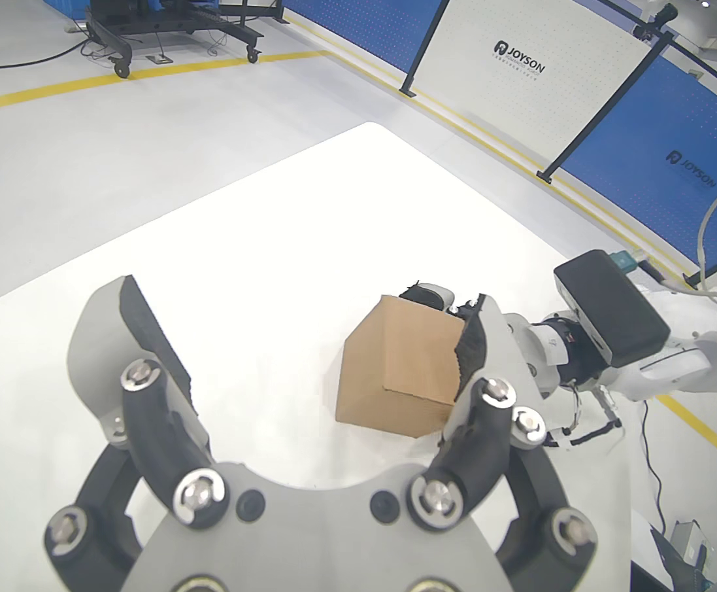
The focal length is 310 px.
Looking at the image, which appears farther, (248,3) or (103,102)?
(248,3)

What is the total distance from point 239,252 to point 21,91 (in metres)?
1.856

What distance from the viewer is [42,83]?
120.1cm

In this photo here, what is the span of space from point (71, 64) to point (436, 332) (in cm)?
229.6

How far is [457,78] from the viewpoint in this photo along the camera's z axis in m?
2.597

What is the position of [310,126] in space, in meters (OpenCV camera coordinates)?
(-0.287, -1.034, 1.845)

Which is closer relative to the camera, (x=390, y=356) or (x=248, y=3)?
(x=390, y=356)

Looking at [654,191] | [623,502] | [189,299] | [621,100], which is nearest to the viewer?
[189,299]

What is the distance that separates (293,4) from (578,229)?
10.983 ft

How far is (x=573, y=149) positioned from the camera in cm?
251.3

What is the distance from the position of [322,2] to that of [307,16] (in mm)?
224

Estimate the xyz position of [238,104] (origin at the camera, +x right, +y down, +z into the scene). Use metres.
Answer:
(-0.691, -1.115, 1.698)

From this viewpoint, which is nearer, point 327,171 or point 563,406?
point 563,406

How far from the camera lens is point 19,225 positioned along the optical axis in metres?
0.832

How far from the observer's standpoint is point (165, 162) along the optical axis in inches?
48.15

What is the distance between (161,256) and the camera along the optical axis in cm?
27.4

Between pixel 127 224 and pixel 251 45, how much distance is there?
73.60 inches

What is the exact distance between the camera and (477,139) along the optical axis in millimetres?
2702

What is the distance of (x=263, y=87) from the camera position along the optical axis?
1930mm

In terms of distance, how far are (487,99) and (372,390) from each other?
3084mm

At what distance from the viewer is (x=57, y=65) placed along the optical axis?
1.312m

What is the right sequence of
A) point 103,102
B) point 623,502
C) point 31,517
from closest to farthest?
1. point 31,517
2. point 623,502
3. point 103,102

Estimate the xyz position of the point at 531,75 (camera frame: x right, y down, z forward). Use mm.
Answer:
(1305, -1655, 2353)
